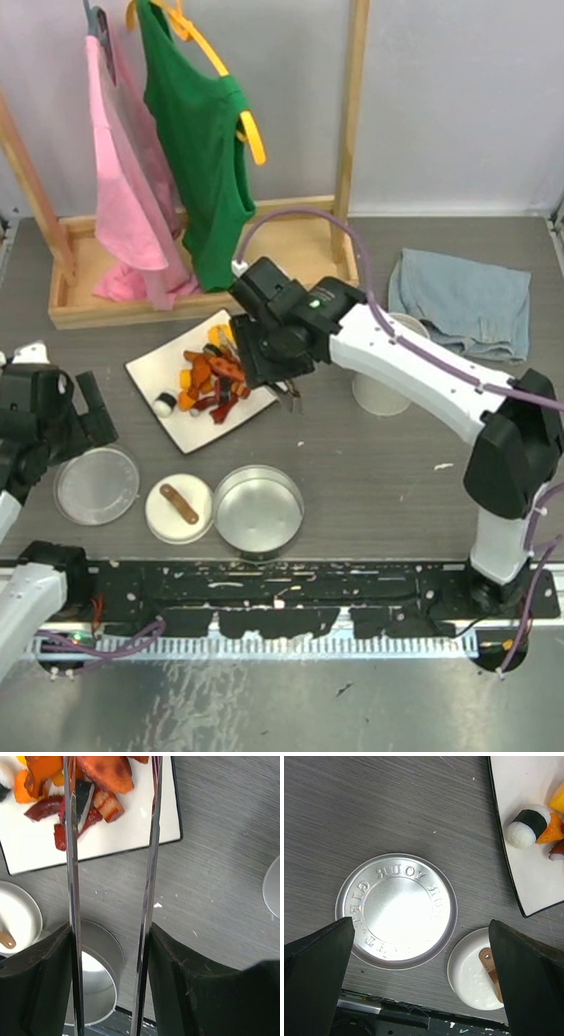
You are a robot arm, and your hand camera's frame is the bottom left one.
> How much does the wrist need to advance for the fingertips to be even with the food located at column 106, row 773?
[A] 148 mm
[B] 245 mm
A
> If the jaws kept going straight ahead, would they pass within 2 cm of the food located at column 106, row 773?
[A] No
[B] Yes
A
